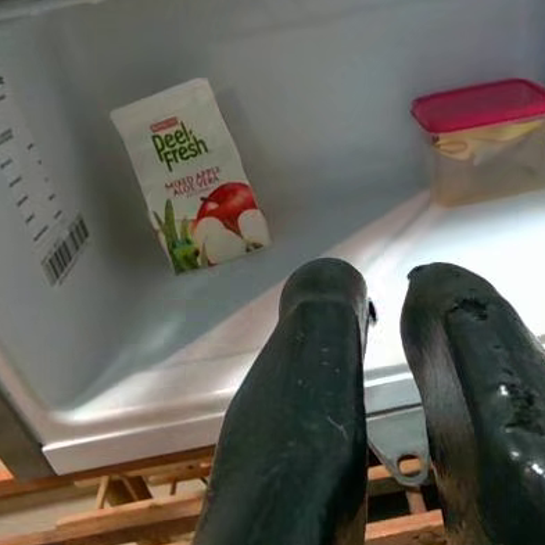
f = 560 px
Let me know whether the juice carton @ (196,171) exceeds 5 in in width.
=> no
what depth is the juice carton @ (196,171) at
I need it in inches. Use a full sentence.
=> From where the picture was taken, the juice carton @ (196,171) is about 15.3 in away.
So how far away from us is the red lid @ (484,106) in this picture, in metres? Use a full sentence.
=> The distance from the camera to the red lid @ (484,106) is 0.417 m.
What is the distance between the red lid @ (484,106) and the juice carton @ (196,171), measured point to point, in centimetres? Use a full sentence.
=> The direct distance between the red lid @ (484,106) and the juice carton @ (196,171) works out to 21.6 cm.
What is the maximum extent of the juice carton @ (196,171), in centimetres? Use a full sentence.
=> The span of the juice carton @ (196,171) along its longest direction is 12.4 cm.
